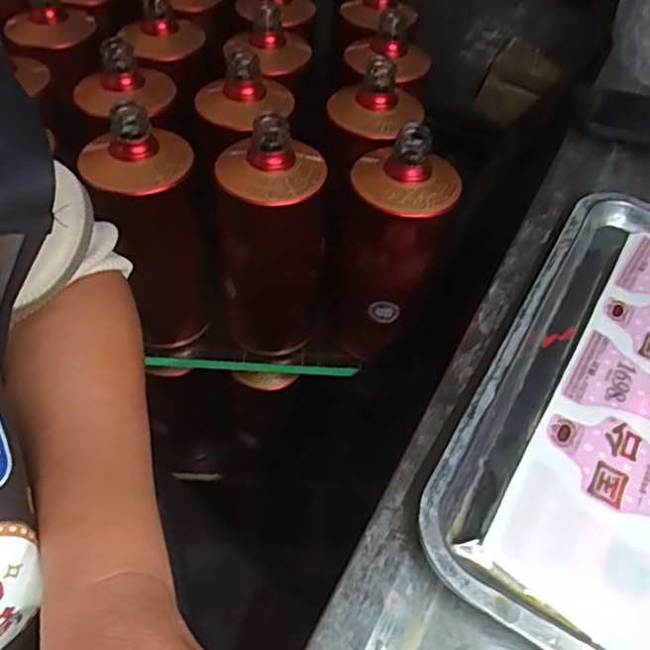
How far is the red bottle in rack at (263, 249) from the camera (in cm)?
50.3
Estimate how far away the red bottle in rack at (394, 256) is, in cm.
48.5
